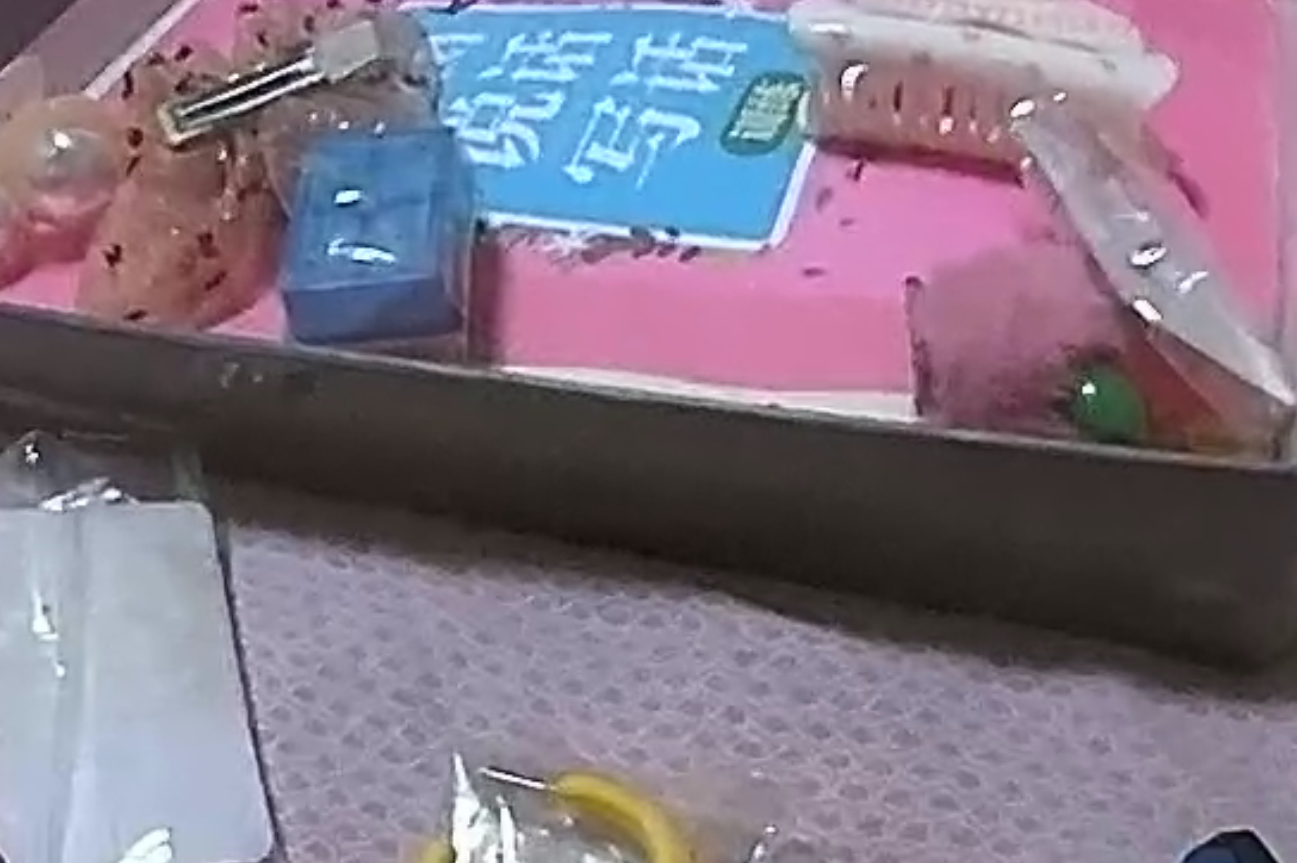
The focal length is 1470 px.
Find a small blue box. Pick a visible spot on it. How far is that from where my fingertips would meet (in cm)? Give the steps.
Where the fingertips would meet: at (599, 850), depth ~ 12.9 cm
Small blue box: at (382, 218), depth ~ 25.2 cm
Forward = object depth - fingertip depth = 25.2 - 12.9 = 12.3 cm
Right of the fingertips ~ -3.7 cm
Down from the fingertips ~ -7.6 cm
Distance = sqrt(forward**2 + right**2 + down**2) = sqrt(12.3**2 + (-3.7)**2 + (-7.6)**2) = 14.9 cm
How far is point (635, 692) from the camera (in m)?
0.21
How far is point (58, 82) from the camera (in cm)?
35.7
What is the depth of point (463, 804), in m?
0.20
